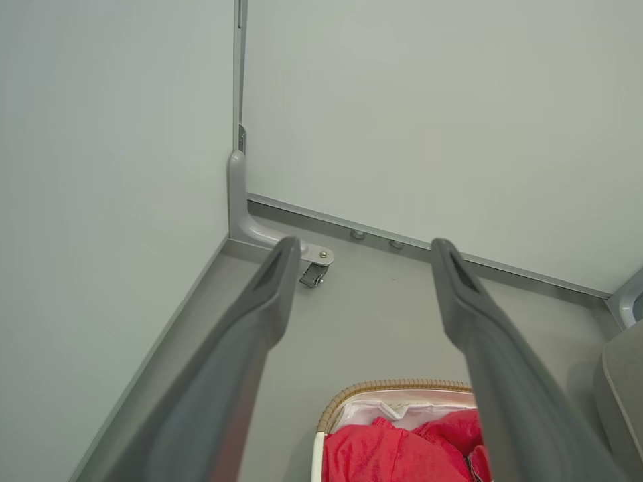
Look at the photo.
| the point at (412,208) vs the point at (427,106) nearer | The point at (427,106). |
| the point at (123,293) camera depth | 368mm. |
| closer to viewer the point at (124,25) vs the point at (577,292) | The point at (124,25). |
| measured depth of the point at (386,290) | 726mm. |
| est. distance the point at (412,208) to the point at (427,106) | 217mm. |
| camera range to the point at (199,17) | 343mm. |
